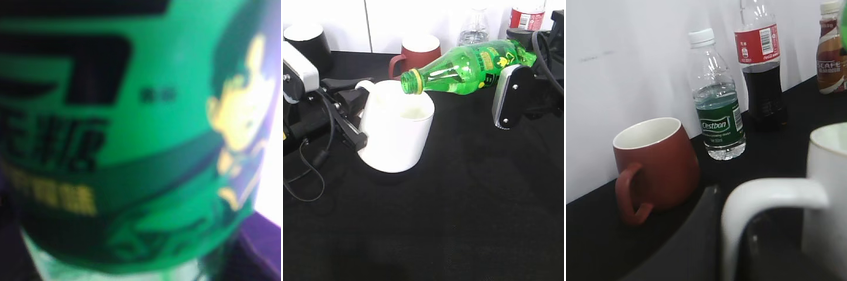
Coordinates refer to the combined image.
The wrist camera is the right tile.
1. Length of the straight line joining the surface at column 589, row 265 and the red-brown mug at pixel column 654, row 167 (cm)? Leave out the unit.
6.0
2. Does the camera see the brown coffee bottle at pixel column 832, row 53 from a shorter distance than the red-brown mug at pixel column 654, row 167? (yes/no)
no
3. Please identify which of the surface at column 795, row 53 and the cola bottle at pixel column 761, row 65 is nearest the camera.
cola bottle at pixel column 761, row 65
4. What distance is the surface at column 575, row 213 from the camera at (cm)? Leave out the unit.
20.6
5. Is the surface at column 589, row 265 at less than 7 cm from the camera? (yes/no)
no
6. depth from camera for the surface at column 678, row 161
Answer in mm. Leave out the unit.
172
